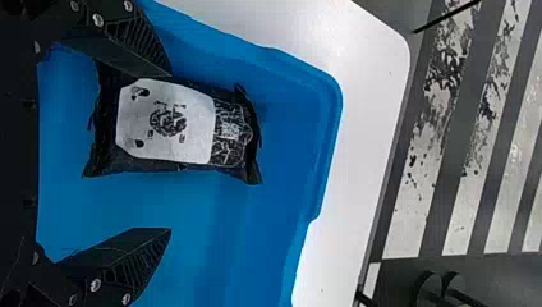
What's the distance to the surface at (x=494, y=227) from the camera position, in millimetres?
The surface at (x=494, y=227) sits about 2497 millimetres away.
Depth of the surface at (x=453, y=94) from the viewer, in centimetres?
Looks like 183.3 centimetres.
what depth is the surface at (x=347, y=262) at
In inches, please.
It's roughly 14.7 inches from the lens.
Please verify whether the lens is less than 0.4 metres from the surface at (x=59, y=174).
yes
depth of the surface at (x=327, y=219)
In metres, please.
0.343 metres from the camera.
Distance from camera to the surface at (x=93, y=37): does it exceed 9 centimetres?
yes
